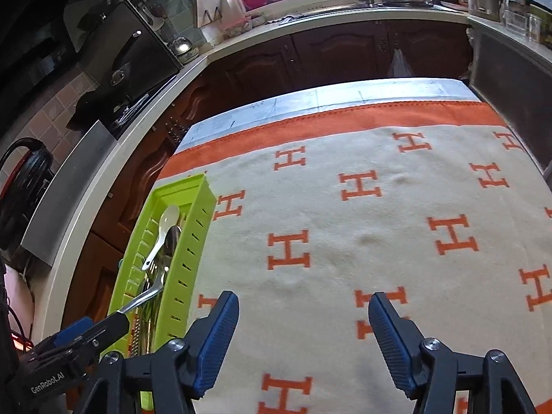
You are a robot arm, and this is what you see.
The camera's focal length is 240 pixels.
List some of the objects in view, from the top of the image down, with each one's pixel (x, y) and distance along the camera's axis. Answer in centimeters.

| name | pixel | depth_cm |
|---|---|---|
| green plastic basket | [195, 201] | 28.0 |
| white plastic spoon | [169, 218] | 32.7 |

